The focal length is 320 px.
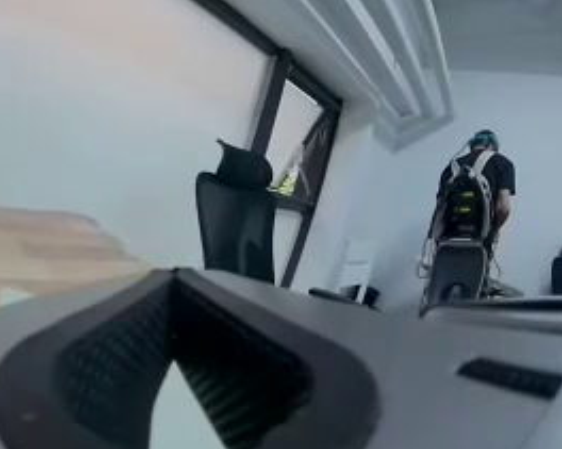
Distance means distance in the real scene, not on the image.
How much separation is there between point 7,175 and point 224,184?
755 mm

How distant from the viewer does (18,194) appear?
82.8 centimetres

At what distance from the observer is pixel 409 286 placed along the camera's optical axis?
2.876 m

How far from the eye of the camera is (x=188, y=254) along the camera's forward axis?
161.5cm

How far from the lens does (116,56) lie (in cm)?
93.7

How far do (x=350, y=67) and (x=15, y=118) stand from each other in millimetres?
1789

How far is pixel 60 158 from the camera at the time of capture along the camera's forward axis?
2.977 ft

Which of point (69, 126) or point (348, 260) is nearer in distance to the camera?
point (69, 126)

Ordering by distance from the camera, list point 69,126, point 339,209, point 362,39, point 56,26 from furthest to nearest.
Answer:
point 339,209, point 362,39, point 69,126, point 56,26

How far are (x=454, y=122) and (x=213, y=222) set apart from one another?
97.29 inches

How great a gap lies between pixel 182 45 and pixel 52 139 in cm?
68.8

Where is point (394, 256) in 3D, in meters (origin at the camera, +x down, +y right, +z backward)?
(0.287, 0.953, -2.920)

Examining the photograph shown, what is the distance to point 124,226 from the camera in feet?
4.060

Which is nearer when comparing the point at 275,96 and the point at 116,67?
the point at 116,67

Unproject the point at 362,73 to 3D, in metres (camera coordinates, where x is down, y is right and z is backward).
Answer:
(-0.929, 0.577, -2.002)

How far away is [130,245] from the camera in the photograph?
130.0cm

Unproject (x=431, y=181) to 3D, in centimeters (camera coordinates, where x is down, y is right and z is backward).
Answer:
(-29.8, 126.5, -280.1)

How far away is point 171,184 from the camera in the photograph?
4.507 feet

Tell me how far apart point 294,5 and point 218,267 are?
1167 mm

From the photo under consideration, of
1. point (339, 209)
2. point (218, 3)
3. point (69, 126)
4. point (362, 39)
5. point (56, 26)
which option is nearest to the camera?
point (56, 26)

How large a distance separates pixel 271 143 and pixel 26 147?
135.9 centimetres

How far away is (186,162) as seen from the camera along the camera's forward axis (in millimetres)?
1407

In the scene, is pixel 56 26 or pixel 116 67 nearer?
pixel 56 26
